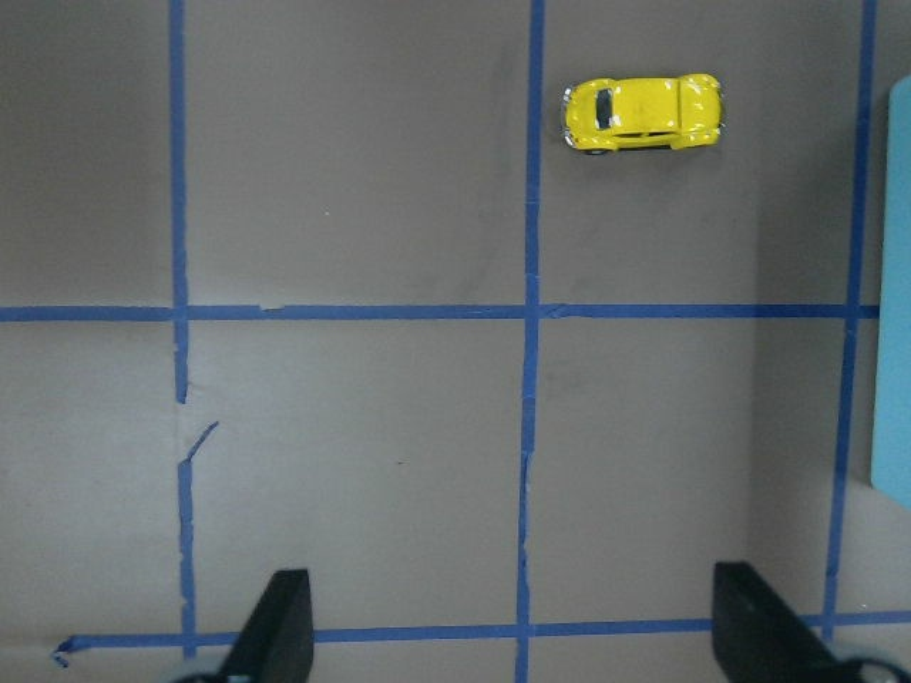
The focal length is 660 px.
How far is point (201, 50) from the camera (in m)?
0.445
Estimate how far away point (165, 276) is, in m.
0.459
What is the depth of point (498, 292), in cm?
47.3
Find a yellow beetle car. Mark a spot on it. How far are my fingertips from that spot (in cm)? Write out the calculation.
Where the fingertips would meet: at (508, 584), depth: about 16.0 cm
Yellow beetle car: at (612, 114), depth: about 43.8 cm
Ahead = object depth - fingertip depth = 43.8 - 16.0 = 27.8 cm
Right of the fingertips: about 8.8 cm
Down from the fingertips: about -20.8 cm
Distance = sqrt(ahead^2 + right^2 + down^2) = sqrt(27.8^2 + 8.8^2 + (-20.8)^2) = 35.8 cm
